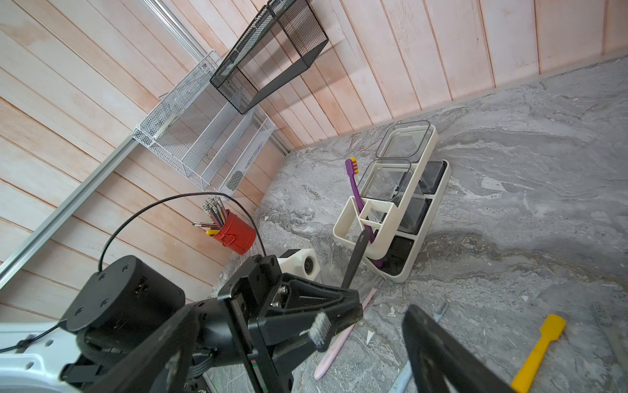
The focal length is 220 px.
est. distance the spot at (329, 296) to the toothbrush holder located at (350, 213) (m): 0.202
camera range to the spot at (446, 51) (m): 0.469
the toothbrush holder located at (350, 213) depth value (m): 0.374
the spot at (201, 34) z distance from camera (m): 0.749
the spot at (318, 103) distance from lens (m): 0.760
